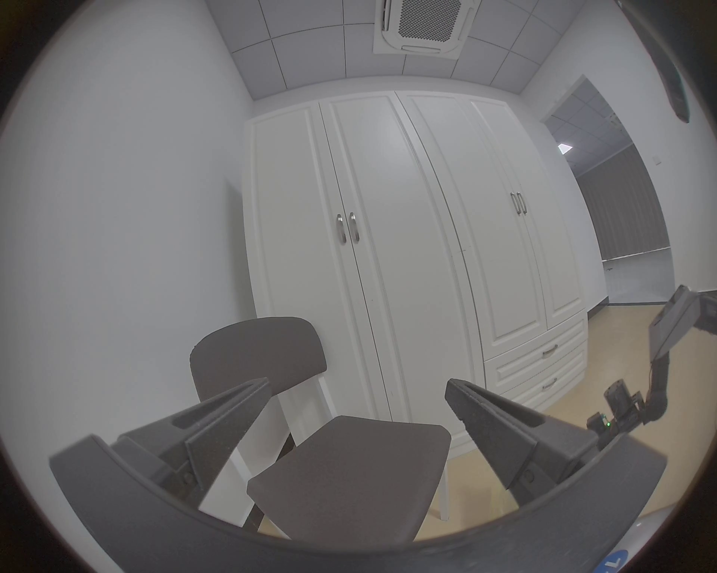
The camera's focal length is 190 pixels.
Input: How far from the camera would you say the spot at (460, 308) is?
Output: roughly 66.2 centimeters
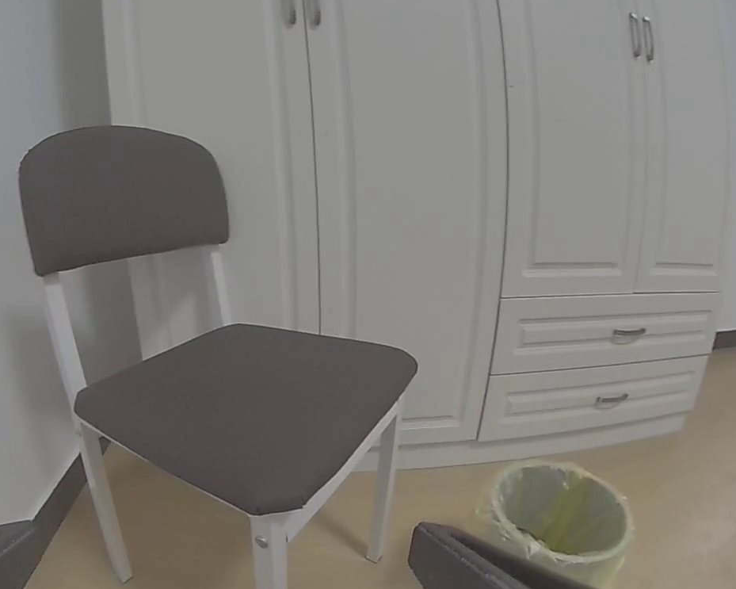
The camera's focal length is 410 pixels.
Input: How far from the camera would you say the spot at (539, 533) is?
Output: roughly 68.3 centimeters
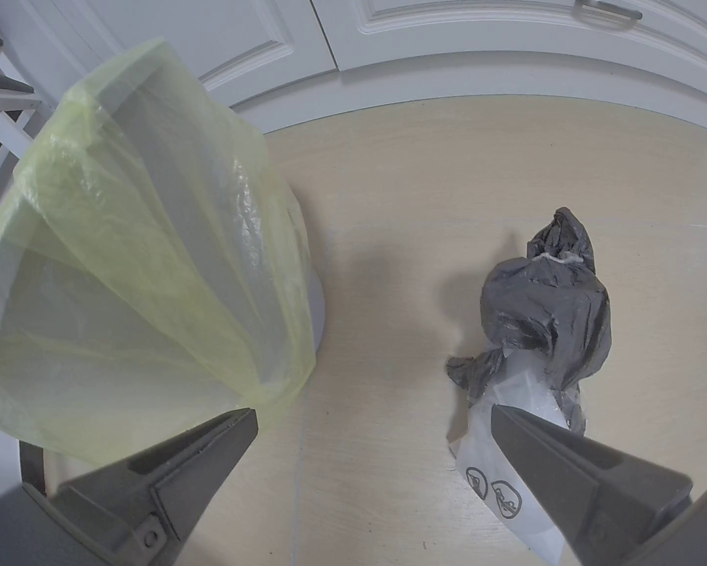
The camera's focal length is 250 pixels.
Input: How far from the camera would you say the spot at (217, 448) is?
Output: roughly 6.6 centimeters
